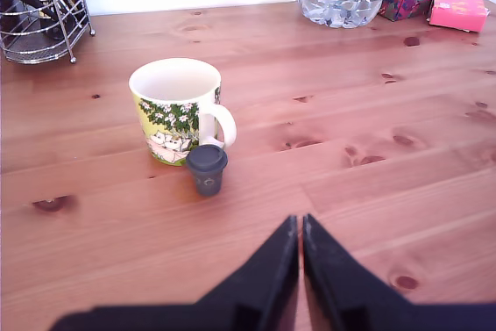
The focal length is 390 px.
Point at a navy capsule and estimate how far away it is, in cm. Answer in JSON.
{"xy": [209, 169], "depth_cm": 31.1}
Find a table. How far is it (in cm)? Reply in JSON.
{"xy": [420, 180], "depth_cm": 37.6}
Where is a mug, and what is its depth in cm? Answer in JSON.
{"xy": [175, 110], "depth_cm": 31.7}
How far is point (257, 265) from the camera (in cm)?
9.2
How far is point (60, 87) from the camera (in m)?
0.436
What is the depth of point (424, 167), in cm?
39.0
